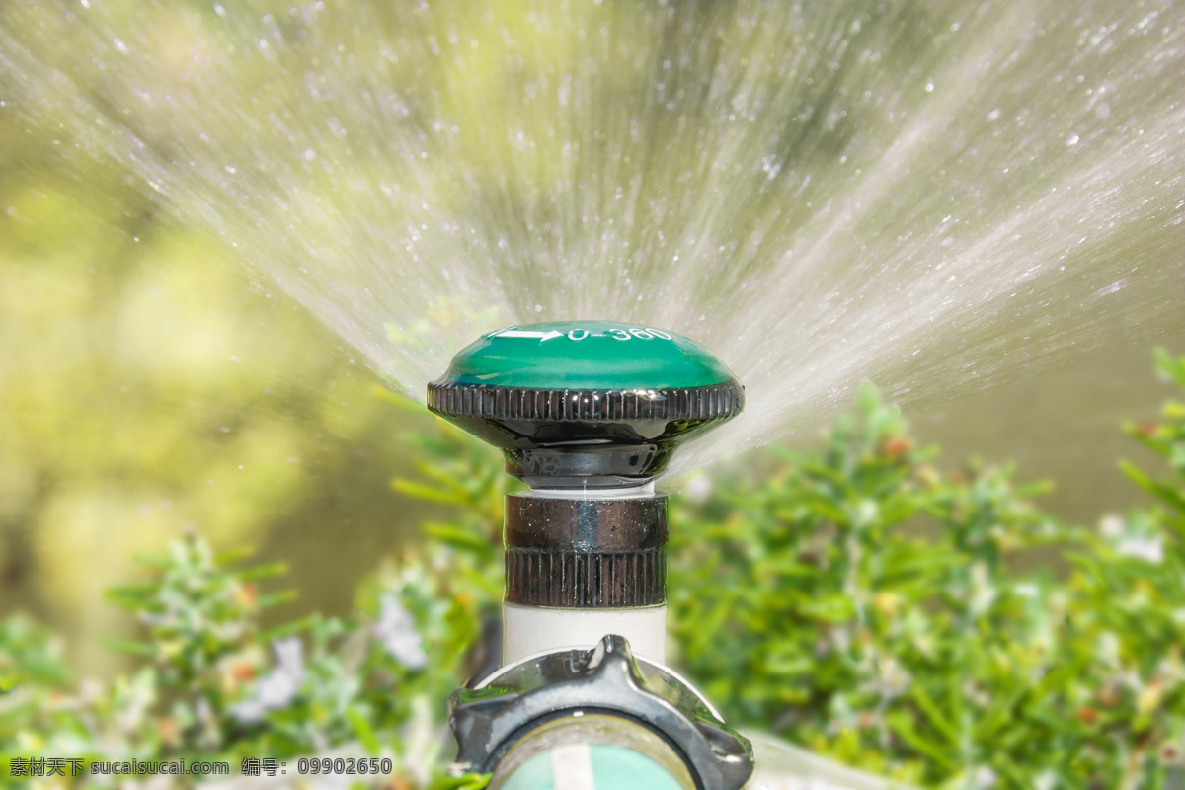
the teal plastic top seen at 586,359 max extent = 4 cm.
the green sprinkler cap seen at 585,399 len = 5 cm.
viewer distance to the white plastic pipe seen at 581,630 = 27 cm.
